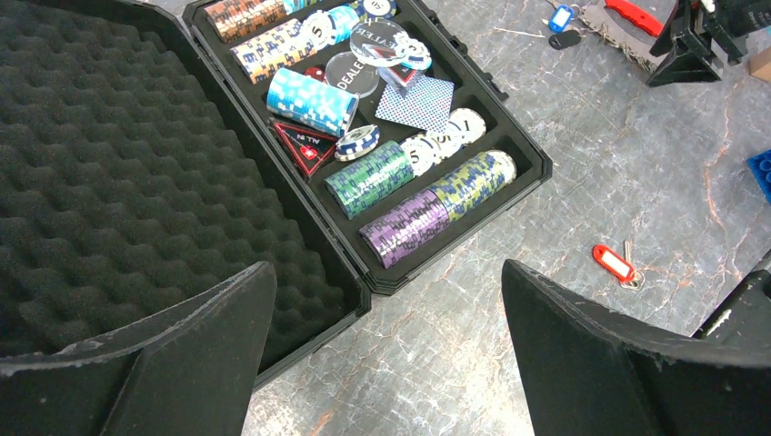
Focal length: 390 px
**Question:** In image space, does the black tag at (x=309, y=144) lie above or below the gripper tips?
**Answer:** above

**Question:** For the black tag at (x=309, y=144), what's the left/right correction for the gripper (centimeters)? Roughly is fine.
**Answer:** left by 7 cm

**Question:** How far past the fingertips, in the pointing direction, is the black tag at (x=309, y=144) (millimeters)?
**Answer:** 184 mm

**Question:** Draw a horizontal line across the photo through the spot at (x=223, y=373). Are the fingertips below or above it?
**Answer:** above

